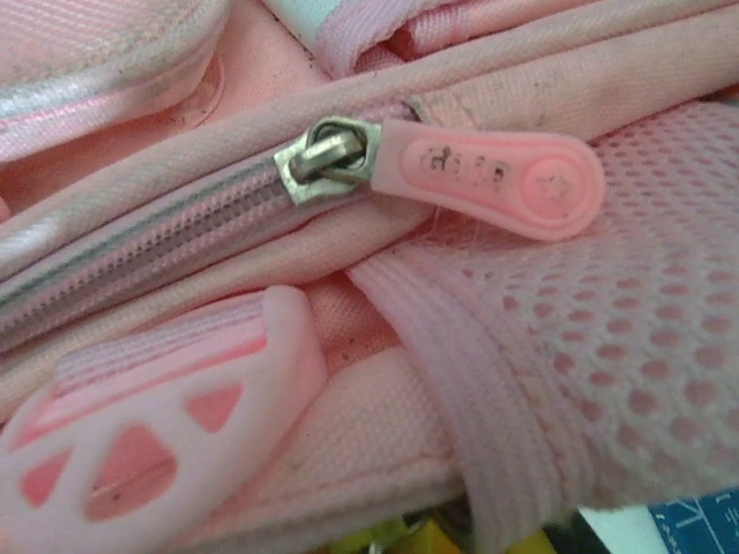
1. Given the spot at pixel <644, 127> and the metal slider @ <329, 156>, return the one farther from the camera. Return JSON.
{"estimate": "spot at pixel <644, 127>"}
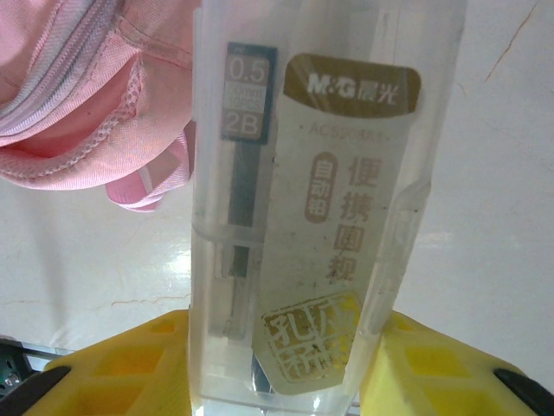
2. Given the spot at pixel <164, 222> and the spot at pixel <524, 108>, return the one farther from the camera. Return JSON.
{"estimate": "spot at pixel <164, 222>"}
